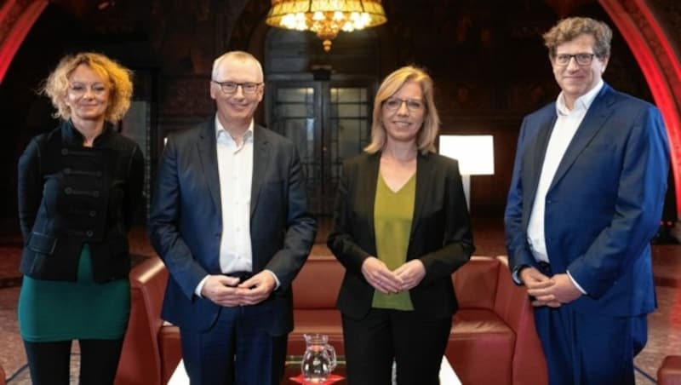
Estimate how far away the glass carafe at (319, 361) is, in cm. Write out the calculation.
Endpoints: (319, 333), (319, 383)
Physical size ≈ 20.3 cm
Apparent size = 383 - 333 = 50 px
Focal length ≈ 790 px
Depth = focal length * physical size / apparent size = 790 * 20.3 / 50 = 320.7 cm
